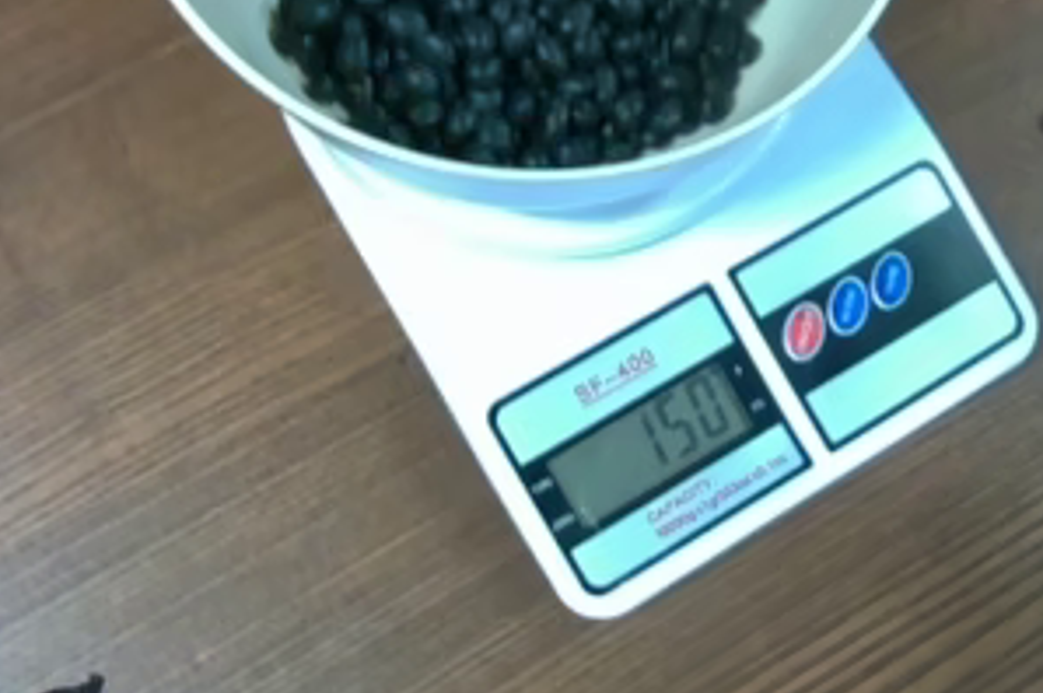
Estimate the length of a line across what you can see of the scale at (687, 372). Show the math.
Physical size ≈ 15.0 cm
Edge pixels: (439, 380), (915, 106)
Apparent size = √((915 − 439)² + (380 − 106)²) = 549 px
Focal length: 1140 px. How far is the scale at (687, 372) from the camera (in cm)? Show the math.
Distance = focal length × physical size / apparent size = 1140 × 15.0 / 549 = 31.1 cm
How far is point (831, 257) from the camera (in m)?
0.306
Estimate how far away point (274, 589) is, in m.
0.291
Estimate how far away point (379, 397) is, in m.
0.305
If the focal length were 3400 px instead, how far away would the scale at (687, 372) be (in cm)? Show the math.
Distance = focal length × physical size / apparent size = 3400 × 15.0 / 549 = 92.9 cm
